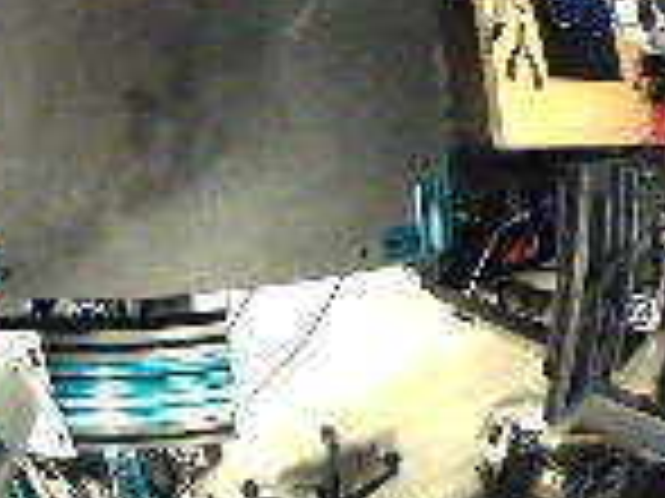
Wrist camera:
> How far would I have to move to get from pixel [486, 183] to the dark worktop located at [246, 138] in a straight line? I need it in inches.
31.3 in
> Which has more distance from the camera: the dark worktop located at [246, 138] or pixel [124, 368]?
Pixel [124, 368]
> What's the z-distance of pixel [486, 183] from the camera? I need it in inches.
35.8 in
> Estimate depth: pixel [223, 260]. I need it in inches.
12.5 in
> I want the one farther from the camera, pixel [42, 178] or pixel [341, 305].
Pixel [341, 305]
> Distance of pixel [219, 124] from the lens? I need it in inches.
11.5 in
